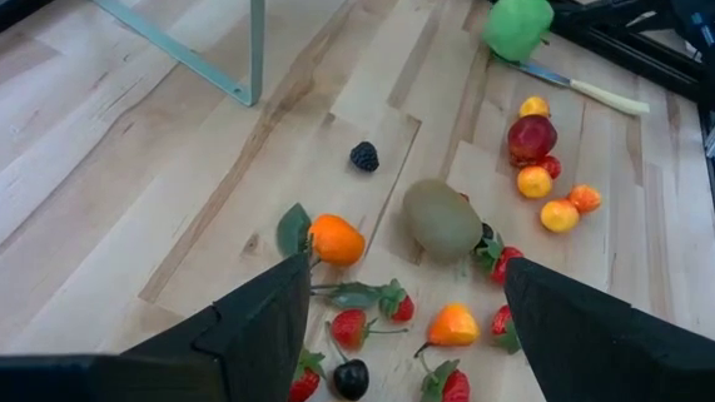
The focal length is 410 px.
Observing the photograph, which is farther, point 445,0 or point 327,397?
point 445,0

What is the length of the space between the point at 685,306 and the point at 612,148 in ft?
0.623

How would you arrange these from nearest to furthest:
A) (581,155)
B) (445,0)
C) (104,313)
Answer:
(104,313), (581,155), (445,0)

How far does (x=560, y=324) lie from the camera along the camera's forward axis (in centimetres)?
8.0

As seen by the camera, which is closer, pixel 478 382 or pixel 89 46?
pixel 478 382

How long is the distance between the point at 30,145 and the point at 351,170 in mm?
245

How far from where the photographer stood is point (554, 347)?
82 millimetres

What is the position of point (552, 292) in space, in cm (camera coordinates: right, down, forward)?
(4.1, 1.9, 8.2)

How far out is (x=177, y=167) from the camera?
1.075 ft

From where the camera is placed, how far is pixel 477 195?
0.385 meters

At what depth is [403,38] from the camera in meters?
0.479

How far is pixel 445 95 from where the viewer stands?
0.445m

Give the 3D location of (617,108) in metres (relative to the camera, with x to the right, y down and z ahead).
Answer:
(0.339, -0.121, 0.511)

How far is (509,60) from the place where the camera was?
1.642 feet

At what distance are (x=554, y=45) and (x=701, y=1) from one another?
209mm

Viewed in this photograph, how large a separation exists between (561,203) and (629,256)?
98 mm

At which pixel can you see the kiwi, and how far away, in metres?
(442, 218), 0.317 metres

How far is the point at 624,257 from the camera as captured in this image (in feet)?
1.281
